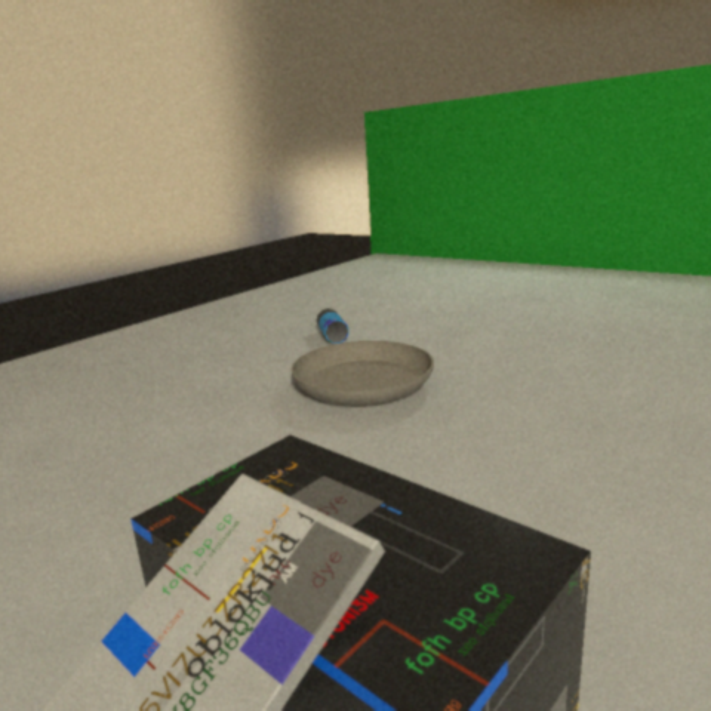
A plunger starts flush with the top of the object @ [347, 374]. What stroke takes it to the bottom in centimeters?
1.6 cm.
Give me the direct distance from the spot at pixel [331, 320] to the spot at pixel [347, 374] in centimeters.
10.7 cm.
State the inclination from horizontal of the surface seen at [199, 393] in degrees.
0°.
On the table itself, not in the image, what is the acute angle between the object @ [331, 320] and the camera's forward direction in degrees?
12°.
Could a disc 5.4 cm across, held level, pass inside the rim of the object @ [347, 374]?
Yes.
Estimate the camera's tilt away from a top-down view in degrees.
70°.
